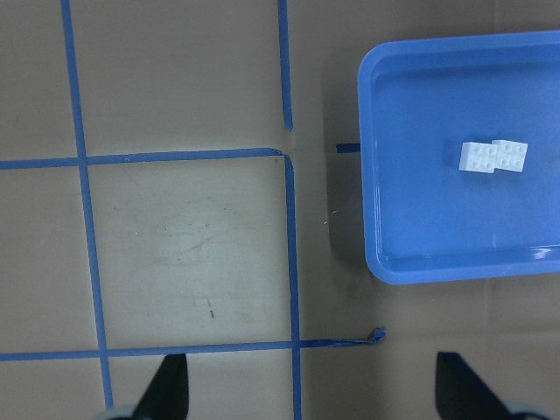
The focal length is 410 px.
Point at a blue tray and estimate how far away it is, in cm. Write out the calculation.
Position in the image: (442, 222)
Endpoints: (457, 37), (468, 279)
Apparent size = sqrt((468 - 457)^2 + (279 - 37)^2) = 242 px
Physical size ≈ 26.6 cm
Distance = focal length * physical size / apparent size = 410 * 26.6 / 242 = 45.1 cm
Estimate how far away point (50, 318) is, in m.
0.500
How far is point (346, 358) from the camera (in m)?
0.511
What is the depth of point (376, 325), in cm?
50.6
